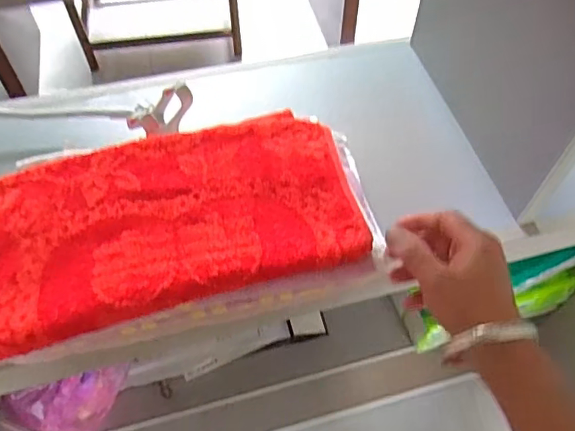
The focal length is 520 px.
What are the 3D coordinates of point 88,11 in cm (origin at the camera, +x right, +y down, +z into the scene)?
(-78.9, -81.3, 210.1)

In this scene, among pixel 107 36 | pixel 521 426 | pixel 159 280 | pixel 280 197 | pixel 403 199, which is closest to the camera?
pixel 521 426

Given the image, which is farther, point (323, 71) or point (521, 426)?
point (323, 71)

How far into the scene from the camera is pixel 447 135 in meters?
0.681

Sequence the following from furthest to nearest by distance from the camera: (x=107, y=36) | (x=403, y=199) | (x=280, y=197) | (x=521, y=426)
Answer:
(x=107, y=36)
(x=403, y=199)
(x=280, y=197)
(x=521, y=426)

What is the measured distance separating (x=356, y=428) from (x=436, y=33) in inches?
39.94

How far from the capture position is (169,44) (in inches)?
84.32

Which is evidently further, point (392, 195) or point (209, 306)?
point (392, 195)

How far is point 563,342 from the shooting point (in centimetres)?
91.7

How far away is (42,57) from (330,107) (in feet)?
5.803

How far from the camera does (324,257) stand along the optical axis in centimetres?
44.0

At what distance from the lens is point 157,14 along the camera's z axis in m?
2.073

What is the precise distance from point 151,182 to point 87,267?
9.3cm

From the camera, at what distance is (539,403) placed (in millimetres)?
331

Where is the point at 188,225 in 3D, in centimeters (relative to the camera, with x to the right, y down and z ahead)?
(-8.5, 0.9, 45.1)

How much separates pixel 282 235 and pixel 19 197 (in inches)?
9.56

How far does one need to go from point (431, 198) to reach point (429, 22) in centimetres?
22.7

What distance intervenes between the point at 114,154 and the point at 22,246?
11.5 cm

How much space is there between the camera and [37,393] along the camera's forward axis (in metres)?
0.673

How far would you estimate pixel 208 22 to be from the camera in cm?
207.7

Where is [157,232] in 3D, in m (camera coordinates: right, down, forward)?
(-0.111, 0.014, 0.449)

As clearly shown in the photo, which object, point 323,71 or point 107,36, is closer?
point 323,71

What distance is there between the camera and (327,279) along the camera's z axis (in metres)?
0.466
